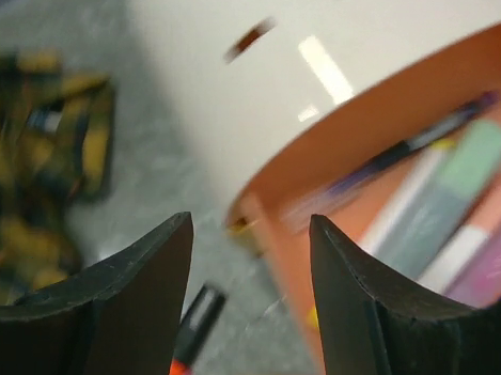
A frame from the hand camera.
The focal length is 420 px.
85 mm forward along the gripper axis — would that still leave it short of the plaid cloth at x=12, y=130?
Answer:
Yes
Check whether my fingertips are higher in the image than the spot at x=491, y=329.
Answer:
Yes
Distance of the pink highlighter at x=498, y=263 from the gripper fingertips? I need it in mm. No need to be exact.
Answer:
~142 mm
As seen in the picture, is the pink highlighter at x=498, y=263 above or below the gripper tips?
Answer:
Below
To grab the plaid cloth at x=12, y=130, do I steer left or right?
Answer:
Left
